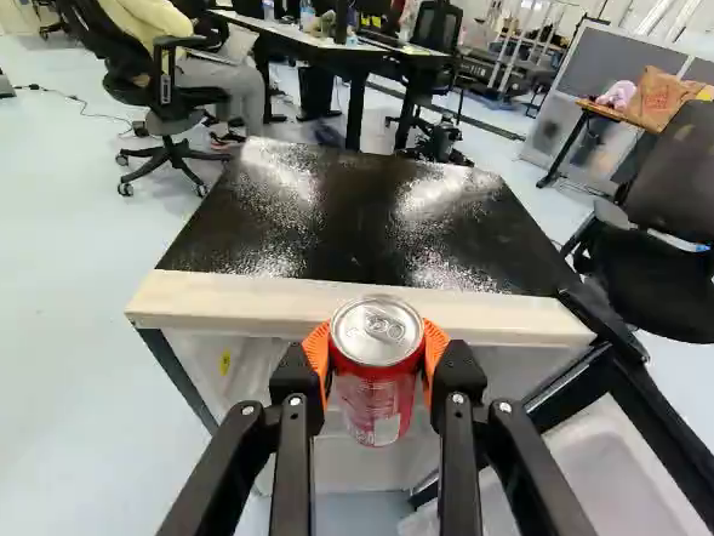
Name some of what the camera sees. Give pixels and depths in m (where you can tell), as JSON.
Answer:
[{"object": "small fridge", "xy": [343, 300]}, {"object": "desk", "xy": [330, 43], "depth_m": 1.618}, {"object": "upright red can", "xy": [376, 395], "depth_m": 0.165}]

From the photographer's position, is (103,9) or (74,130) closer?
(103,9)

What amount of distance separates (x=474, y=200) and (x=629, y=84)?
2.913 meters

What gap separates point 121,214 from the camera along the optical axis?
1623 mm

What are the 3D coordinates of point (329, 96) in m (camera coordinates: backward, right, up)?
(-3.224, -0.292, 1.839)

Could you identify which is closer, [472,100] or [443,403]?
[443,403]

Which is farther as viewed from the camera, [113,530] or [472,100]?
[472,100]

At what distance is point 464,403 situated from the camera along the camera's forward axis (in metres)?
0.119

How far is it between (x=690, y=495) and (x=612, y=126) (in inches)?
133.64

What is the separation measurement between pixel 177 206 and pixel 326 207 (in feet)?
5.513

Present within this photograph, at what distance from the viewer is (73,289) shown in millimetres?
1227

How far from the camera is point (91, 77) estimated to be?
3283mm

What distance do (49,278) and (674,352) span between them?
292.2 centimetres

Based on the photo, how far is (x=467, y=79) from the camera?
4.574 m

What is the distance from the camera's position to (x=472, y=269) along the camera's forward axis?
32.6cm

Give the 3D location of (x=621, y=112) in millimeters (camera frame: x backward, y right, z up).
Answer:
(-2124, 2052, 1213)

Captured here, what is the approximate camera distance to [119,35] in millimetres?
1250

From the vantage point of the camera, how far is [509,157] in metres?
3.169
